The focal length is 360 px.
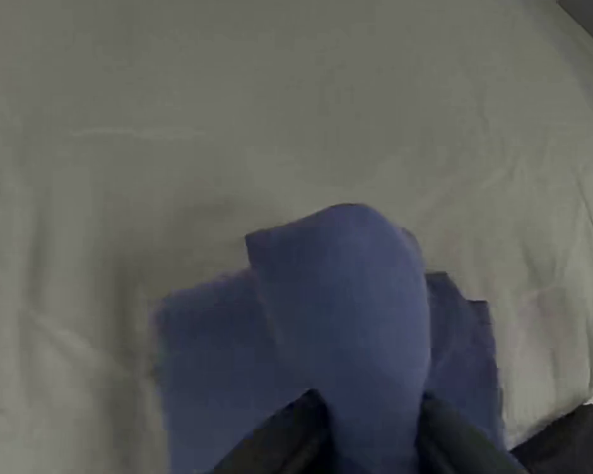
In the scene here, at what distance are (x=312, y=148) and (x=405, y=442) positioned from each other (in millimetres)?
276

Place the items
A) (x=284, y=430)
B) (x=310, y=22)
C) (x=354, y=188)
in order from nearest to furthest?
(x=284, y=430) < (x=354, y=188) < (x=310, y=22)

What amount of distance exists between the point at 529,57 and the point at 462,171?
16.51 inches

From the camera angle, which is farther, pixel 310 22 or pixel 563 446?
pixel 310 22

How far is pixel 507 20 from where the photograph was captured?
1.907ft

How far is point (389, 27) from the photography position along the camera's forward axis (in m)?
0.440

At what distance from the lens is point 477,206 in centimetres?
33.8

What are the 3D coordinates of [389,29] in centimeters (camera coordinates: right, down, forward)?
(11.9, -29.3, 43.7)

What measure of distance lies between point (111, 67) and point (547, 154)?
554mm

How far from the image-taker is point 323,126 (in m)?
0.334

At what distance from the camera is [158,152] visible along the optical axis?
286 millimetres

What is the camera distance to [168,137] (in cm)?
29.4

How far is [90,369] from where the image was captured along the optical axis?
214 mm

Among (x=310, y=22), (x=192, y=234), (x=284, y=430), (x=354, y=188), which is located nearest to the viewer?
(x=284, y=430)

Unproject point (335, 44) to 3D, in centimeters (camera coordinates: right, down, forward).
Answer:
(3.9, -23.4, 39.4)

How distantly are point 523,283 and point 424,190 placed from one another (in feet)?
0.474

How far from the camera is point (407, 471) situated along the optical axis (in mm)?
76

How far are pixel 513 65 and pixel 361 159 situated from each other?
415mm

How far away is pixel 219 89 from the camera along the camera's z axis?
325 millimetres

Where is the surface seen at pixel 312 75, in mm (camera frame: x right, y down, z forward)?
(12, -172, 360)

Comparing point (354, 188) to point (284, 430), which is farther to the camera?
point (354, 188)

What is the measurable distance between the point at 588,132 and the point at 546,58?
7.83 inches

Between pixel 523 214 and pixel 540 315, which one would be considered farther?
pixel 523 214
